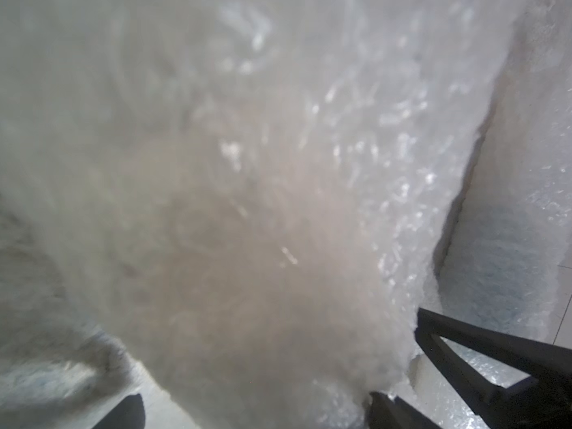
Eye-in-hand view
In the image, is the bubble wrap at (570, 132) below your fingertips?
No.

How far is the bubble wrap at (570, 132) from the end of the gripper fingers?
0.262 m.

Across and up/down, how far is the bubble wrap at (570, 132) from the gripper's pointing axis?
Right 0.214 m / up 0.067 m.

